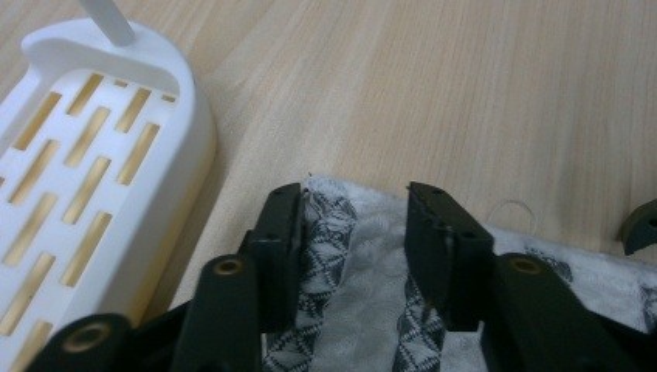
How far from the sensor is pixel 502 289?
60 mm

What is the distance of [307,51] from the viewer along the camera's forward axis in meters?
0.14

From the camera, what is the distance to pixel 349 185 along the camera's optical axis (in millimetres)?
104

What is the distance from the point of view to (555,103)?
0.13m

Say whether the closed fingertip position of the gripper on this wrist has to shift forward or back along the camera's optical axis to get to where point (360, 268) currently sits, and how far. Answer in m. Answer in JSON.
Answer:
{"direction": "back", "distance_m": 0.017}

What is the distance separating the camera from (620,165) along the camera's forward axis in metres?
0.12

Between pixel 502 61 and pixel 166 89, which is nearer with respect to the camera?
pixel 166 89

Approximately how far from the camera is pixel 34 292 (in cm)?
9.1

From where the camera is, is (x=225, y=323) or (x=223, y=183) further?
(x=223, y=183)

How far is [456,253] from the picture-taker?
0.219 ft

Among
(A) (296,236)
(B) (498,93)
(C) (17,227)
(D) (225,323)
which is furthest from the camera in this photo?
(B) (498,93)

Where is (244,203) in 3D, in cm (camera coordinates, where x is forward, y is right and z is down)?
(11.4, -2.9, 0.6)

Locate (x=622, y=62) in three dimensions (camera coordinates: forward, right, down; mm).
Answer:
(139, 122, -52)

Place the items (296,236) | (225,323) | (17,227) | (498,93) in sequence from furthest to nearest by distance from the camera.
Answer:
1. (498,93)
2. (17,227)
3. (296,236)
4. (225,323)

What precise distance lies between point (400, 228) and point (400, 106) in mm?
55

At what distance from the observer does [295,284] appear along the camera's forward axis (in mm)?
74

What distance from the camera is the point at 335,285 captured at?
3.58 inches

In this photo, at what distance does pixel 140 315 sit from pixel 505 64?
0.525ft

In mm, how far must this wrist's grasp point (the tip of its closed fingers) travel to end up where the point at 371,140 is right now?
27

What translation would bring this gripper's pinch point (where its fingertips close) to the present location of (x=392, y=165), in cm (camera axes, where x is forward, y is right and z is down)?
(0.7, 1.3, -1.5)

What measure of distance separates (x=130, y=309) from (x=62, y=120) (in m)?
0.07

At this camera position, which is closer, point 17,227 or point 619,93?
point 17,227

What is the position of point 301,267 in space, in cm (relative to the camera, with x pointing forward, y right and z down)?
(8.1, -0.7, 1.9)

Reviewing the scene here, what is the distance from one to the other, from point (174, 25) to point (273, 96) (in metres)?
0.05

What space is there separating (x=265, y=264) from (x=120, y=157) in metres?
0.07

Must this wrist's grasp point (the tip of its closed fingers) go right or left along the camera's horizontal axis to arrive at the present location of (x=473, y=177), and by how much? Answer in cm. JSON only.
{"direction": "right", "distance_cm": 4.2}

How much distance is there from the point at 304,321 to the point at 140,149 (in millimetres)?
73
